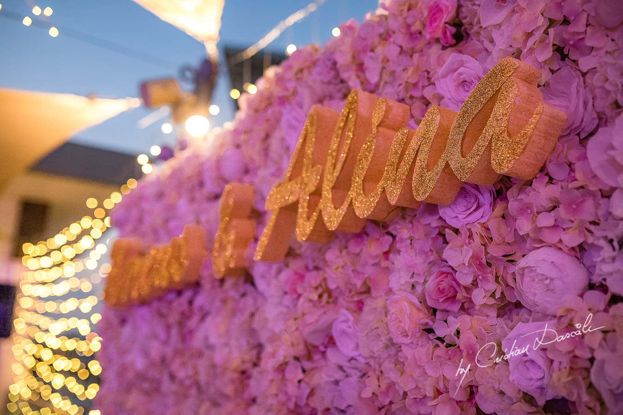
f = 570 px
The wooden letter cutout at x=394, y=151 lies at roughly 0.75 m from the camera.
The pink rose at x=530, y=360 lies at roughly 0.58 m from the camera.
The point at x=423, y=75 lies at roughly 0.80 m from the camera.
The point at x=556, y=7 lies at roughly 0.61 m from the camera.
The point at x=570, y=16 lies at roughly 0.60 m from the camera.
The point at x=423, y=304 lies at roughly 0.75 m from the camera.
